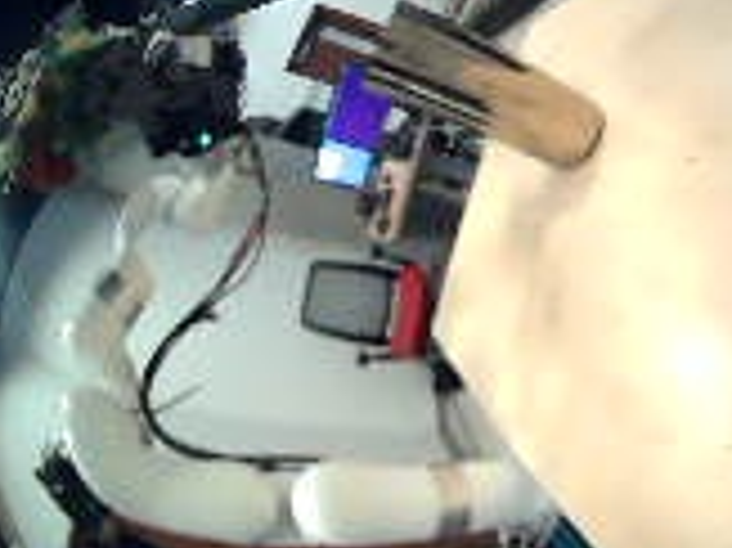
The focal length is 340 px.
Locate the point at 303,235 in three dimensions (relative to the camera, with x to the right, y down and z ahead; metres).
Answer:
(-0.446, -0.260, 2.514)

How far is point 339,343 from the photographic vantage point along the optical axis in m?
2.255

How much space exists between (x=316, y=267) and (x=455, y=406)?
1185mm

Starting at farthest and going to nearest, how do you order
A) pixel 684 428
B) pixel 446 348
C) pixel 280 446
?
pixel 280 446 → pixel 446 348 → pixel 684 428

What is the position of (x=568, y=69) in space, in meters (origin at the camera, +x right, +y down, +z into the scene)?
(0.285, -0.338, 0.417)

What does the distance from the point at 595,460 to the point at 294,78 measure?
4.076 metres

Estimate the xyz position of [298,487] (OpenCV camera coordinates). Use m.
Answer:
(-0.087, 0.211, 0.333)

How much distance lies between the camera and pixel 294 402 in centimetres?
201.2

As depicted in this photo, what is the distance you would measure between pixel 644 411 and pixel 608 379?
5.2 cm

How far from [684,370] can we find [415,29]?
1.320 feet

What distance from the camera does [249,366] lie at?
2.072 metres

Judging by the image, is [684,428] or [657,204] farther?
[657,204]

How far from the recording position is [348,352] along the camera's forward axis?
7.334ft

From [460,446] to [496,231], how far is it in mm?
1778

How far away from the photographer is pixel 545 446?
326 mm

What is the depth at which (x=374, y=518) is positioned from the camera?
32.6 cm

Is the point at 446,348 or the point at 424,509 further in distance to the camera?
the point at 446,348

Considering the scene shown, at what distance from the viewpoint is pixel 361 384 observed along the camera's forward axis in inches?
84.37

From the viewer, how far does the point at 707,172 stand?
17.2cm

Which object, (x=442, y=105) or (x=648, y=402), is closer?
(x=648, y=402)

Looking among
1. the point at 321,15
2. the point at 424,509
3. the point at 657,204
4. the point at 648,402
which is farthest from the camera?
the point at 321,15

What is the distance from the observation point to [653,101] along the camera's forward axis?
24.1 cm

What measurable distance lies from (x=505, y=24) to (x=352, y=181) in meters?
2.170
